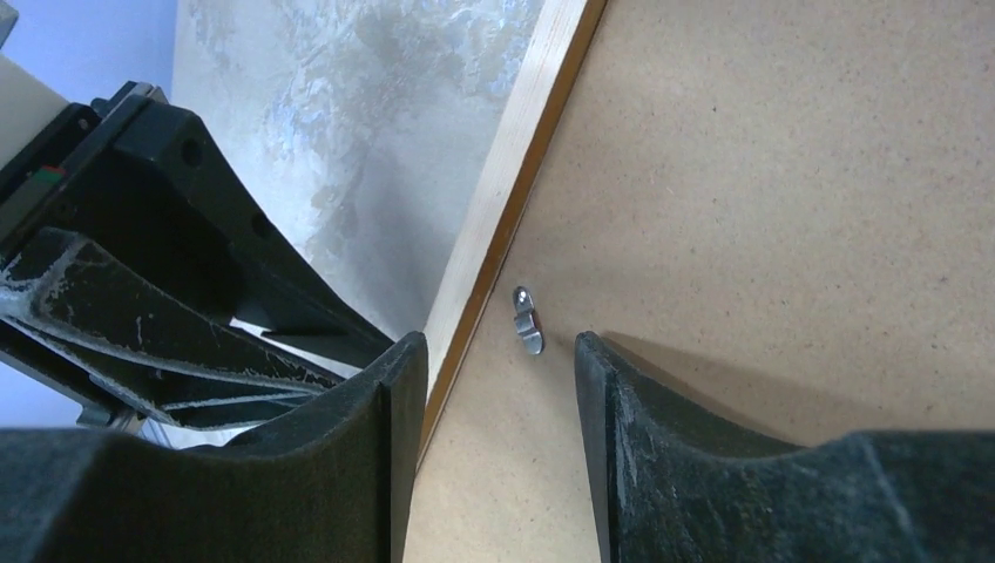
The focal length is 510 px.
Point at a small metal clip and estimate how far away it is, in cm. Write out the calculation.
Location: (527, 321)
Edge pixels: (517, 288), (535, 354)
Size in the image = √((535 - 517)² + (354 - 288)²) = 68 px
Actual size ≈ 2.3 cm
Depth = focal length · actual size / size in the image = 510 · 2.3 / 68 = 17.2 cm
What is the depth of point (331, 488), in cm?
6.7
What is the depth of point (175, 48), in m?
0.410
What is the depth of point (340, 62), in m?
0.249
